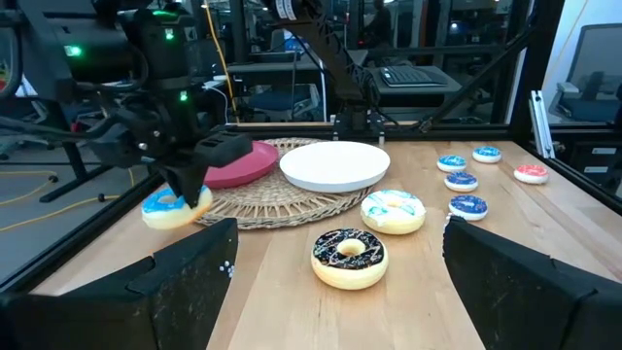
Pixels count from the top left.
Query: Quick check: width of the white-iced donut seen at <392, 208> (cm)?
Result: Around 8.1 cm across.
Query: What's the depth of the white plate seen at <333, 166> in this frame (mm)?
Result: I'd say 580 mm.
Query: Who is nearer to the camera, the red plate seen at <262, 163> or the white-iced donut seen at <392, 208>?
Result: The white-iced donut.
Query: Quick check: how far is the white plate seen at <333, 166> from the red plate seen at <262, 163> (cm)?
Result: ~13.3 cm
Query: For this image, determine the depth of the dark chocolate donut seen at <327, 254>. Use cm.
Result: Roughly 32.9 cm.
